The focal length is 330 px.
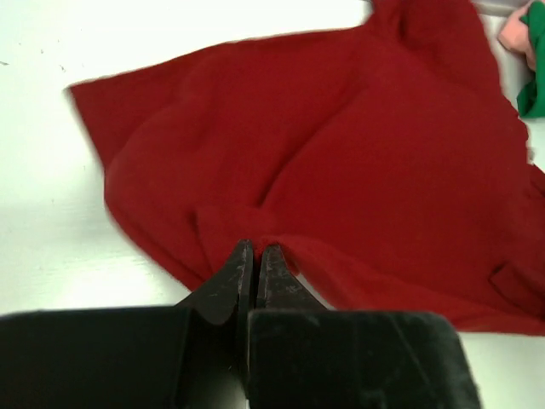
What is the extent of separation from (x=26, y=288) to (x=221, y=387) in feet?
1.016

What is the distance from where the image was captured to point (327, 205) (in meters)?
0.379

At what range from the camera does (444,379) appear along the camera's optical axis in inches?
1.17

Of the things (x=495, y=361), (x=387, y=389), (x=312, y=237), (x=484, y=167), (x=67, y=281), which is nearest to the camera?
(x=387, y=389)

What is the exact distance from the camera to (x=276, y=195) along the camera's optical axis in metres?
0.359

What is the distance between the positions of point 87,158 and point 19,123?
7.0 centimetres

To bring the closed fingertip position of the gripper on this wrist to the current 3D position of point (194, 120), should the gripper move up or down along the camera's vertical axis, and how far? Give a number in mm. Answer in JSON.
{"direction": "up", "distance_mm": 111}

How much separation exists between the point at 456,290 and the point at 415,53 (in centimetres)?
33.8

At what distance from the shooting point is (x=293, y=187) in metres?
0.369

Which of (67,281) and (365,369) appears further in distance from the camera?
(67,281)

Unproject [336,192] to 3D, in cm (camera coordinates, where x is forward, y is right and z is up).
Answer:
(38.5, 7.1, 1.9)

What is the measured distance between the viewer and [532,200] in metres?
0.457

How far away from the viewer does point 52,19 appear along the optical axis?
35.5 centimetres

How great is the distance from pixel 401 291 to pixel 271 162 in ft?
0.665

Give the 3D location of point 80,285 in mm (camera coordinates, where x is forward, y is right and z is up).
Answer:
(301, -177, -69)

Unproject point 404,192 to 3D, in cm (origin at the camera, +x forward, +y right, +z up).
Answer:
(40.9, 15.9, 2.0)

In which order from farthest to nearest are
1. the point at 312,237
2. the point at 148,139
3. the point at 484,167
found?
1. the point at 484,167
2. the point at 312,237
3. the point at 148,139

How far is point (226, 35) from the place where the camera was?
0.414 meters

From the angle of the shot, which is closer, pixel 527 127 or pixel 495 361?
pixel 495 361

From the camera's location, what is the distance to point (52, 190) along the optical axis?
0.314 meters

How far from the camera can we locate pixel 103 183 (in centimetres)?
32.9

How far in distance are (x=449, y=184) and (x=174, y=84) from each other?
0.358 m

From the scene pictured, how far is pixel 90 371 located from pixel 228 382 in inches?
1.59

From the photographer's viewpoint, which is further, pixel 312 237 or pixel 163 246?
pixel 312 237

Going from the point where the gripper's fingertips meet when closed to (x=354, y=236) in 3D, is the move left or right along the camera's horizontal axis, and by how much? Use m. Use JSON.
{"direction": "right", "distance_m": 0.097}

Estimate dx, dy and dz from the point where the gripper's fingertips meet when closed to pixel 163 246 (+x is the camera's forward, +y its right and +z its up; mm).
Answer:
(158, -98, -18)

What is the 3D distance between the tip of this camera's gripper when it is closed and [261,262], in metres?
0.035
